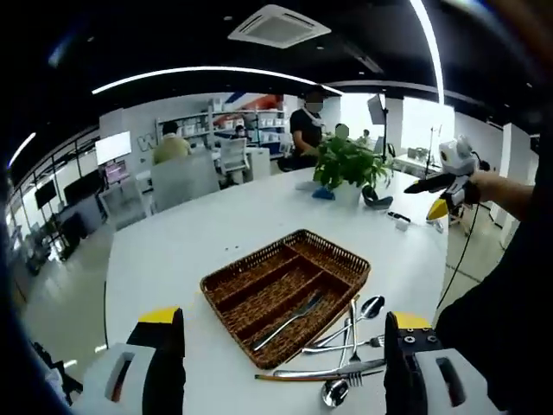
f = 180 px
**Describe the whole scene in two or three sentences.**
A white table in an office holds a brown wicker tray with compartments, with a fork inside it and more metal cutlery piled beside it. A leafy green plant stands toward the back of the table, and the jaws of a gripper show at the bottom of the view. People, chairs, shelves and screens can be seen in the background.

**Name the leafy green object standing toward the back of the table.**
It is a plant.

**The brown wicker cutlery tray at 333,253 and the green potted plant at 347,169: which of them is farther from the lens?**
the green potted plant

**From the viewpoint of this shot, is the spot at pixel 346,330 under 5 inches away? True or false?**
false

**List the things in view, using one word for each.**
Tray, forks, spoons, table, plant, gripper, people, chairs, shelves, screens, lights

